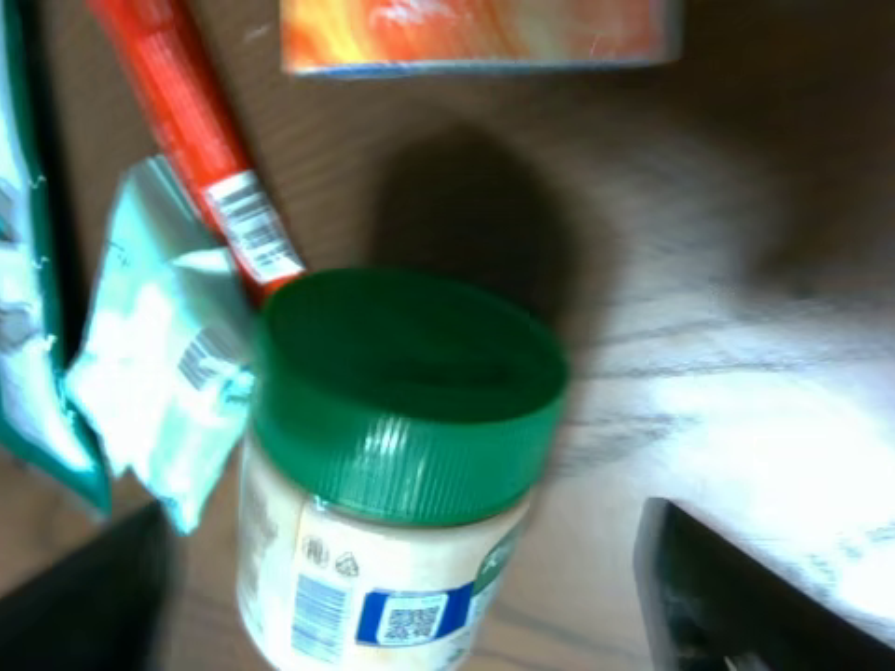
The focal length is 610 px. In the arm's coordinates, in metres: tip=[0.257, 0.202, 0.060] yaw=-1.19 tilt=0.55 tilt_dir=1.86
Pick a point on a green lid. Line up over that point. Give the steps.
Green lid: at (413, 371)
Going straight down, the gripper lands at: (415, 540)
Gap right in the picture ≈ -0.006 m
Gap up in the picture ≈ 0.024 m
Picture right, in the arm's axes = (cos(yaw), sin(yaw)) = (cos(-1.19), sin(-1.19)) = (0.372, -0.928)
Picture up, in the arm's axes = (-sin(yaw), cos(yaw)) = (0.928, 0.372)
Move = gap right × picture right + gap up × picture up = -0.006 × (0.372, -0.928) + 0.024 × (0.928, 0.372) = (0.020, 0.014) m
Target = tip + move = (0.257, 0.202) + (0.020, 0.014) = (0.277, 0.216) m
Length of the move = √(0.020² + 0.014²) = 0.024 m
Already lined up (within 0.02 m)? 0.024 ≥ 0.02, so no
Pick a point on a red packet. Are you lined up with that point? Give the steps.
Red packet: at (237, 196)
Going straight down, the gripper lands at: (415, 540)
Gap right in the picture ≈ -0.096 m
Gap up in the picture ≈ 0.038 m
Picture right, in the arm's axes = (cos(yaw), sin(yaw)) = (cos(-1.19), sin(-1.19)) = (0.372, -0.928)
Picture up, in the arm's axes = (-sin(yaw), cos(yaw)) = (0.928, 0.372)
Move = gap right × picture right + gap up × picture up = -0.096 × (0.372, -0.928) + 0.038 × (0.928, 0.372) = (0.000, 0.103) m
Target = tip + move = (0.257, 0.202) + (0.000, 0.103) = (0.257, 0.305) m
Length of the move = √(0.000² + 0.103²) = 0.103 m
Lined up (within 0.02 m)? 0.103 ≥ 0.02, so no
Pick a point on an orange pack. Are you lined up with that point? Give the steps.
Orange pack: at (358, 38)
Going straight down, the gripper lands at: (415, 540)
Gap right in the picture ≈ -0.034 m
Gap up in the picture ≈ 0.076 m
Picture right, in the arm's axes = (cos(yaw), sin(yaw)) = (cos(-1.19), sin(-1.19)) = (0.372, -0.928)
Picture up, in the arm's axes = (-sin(yaw), cos(yaw)) = (0.928, 0.372)
Move = gap right × picture right + gap up × picture up = -0.034 × (0.372, -0.928) + 0.076 × (0.928, 0.372) = (0.058, 0.060) m
Target = tip + move = (0.257, 0.202) + (0.058, 0.060) = (0.315, 0.262) m
Length of the move = √(0.058² + 0.060²) = 0.083 m
Lined up (within 0.02 m)? 0.083 ≥ 0.02, so no
